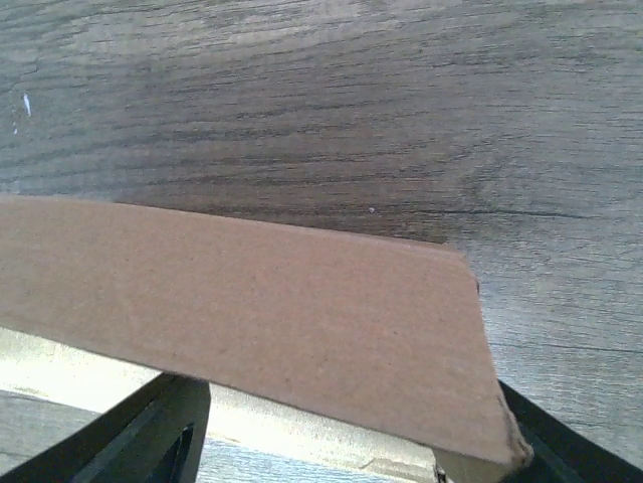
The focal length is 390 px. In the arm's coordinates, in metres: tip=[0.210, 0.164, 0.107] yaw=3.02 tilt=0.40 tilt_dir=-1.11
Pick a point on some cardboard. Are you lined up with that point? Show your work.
Cardboard: pixel (356, 329)
Spot straight below the gripper: (371, 292)
Error right in the image ≈ 0.007 m (measured in the arm's xy plane; from this camera angle, the point appears left of the landing spot)
Error up in the image ≈ 0.014 m (measured in the arm's xy plane; from this camera angle, the point appears below the landing spot)
Image right, in the arm's axes = (cos(yaw), sin(yaw)) = (cos(3.02), sin(3.02)) = (-0.993, 0.121)
Image up, in the arm's axes = (-sin(yaw), cos(yaw)) = (-0.121, -0.993)
Move = error right · image right + error up · image up = 0.007 · (-0.993, 0.121) + 0.014 · (-0.121, -0.993) = (-0.009, -0.013) m
Goal = tip + move = (0.210, 0.164) + (-0.009, -0.013) = (0.201, 0.151) m
Distance to move = √((-0.009)² + (-0.013)²) = 0.016 m
Lined up (within 0.02 m)? 0.016 < 0.02, so yes
